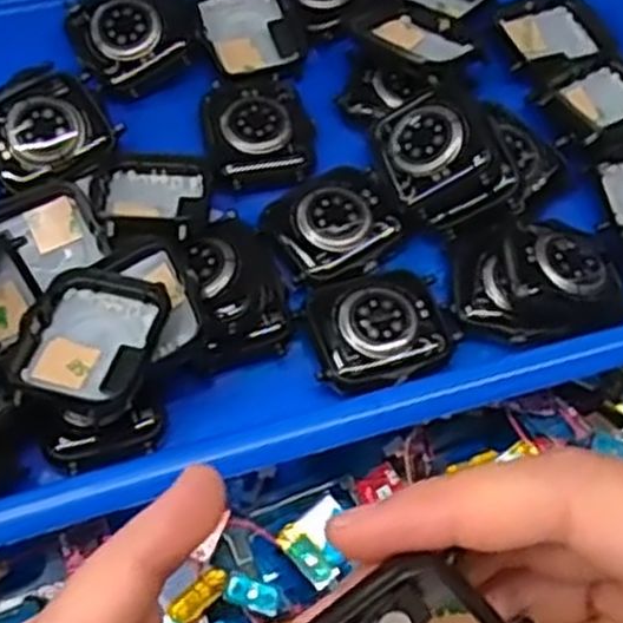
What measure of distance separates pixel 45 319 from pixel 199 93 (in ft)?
0.365

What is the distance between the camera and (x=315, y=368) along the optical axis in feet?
0.944

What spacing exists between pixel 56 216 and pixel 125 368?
2.79 inches

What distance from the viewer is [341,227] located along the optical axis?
0.306m

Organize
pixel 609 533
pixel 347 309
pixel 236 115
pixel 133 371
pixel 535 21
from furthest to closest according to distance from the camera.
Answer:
pixel 535 21 → pixel 236 115 → pixel 347 309 → pixel 133 371 → pixel 609 533

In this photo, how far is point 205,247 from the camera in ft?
0.946

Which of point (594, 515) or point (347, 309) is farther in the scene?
point (347, 309)

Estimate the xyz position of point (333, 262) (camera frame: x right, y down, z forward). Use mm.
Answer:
(7, -16, 299)

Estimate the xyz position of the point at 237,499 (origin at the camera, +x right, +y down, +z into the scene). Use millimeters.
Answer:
(-21, 54, 271)

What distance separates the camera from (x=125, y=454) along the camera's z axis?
0.865 ft

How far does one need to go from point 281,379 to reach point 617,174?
0.468 feet

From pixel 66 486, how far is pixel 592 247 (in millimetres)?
177

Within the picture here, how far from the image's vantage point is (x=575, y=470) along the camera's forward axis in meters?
0.160

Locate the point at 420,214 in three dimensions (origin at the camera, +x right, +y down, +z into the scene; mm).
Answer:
(35, -31, 303)

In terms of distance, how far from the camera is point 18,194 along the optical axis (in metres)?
0.301

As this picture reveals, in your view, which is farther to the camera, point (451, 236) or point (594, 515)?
point (451, 236)

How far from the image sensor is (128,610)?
171 millimetres

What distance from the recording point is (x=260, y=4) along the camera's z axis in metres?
0.356

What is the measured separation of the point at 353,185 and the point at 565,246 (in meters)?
0.072

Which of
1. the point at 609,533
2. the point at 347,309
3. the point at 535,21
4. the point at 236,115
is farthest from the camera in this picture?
the point at 535,21

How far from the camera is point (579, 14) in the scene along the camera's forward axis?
1.216 feet

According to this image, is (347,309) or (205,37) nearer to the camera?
(347,309)

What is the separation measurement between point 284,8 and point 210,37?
30mm
